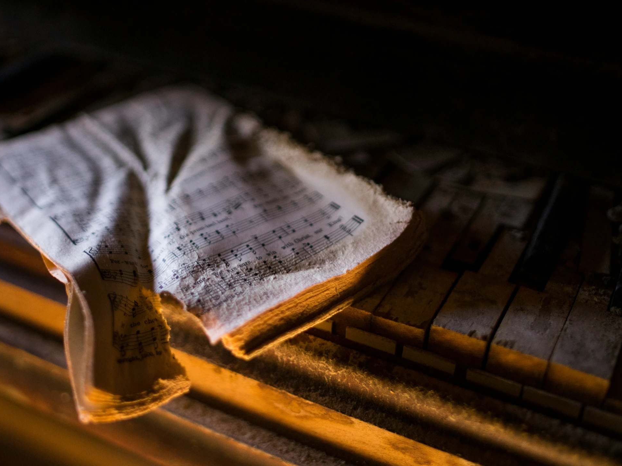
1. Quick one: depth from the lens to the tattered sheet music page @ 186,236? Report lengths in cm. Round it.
43
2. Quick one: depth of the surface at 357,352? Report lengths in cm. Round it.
42
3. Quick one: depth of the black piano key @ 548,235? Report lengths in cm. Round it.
44
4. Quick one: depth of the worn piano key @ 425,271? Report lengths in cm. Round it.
43
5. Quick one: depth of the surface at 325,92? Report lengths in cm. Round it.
58
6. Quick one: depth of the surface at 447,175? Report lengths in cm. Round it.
51
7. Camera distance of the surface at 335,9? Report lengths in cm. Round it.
55
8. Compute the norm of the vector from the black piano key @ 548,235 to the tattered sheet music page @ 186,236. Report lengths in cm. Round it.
20
